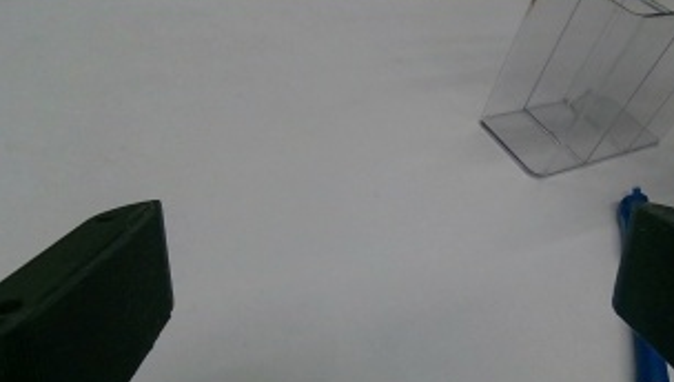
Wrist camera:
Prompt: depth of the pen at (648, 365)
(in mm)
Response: 191 mm

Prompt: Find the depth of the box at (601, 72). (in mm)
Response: 230 mm

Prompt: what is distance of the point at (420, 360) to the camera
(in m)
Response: 0.188 m

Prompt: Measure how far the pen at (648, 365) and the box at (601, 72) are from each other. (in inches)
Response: 5.4 in

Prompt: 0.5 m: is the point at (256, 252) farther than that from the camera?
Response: no

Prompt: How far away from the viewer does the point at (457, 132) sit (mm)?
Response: 301 mm

